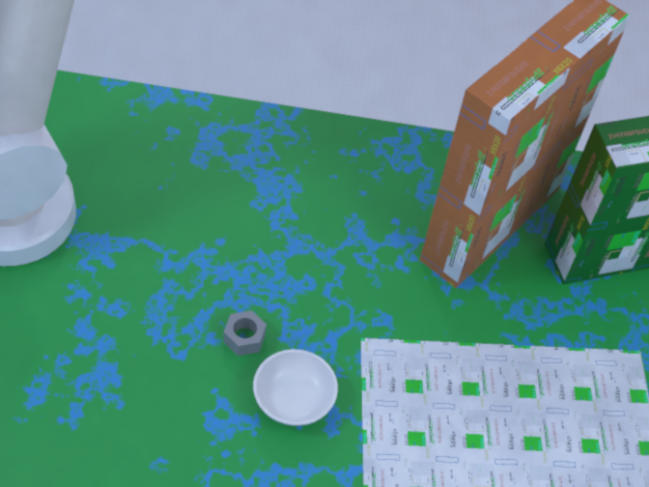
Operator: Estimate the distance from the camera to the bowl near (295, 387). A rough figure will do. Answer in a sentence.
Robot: It's roughly 1.15 m from the lens.
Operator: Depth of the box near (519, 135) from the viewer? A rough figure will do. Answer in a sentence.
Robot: It's 1.06 m away.
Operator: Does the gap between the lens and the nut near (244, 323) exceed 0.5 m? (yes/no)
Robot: Yes.
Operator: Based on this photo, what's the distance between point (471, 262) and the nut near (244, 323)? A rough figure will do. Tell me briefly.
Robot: 0.25 m or so.
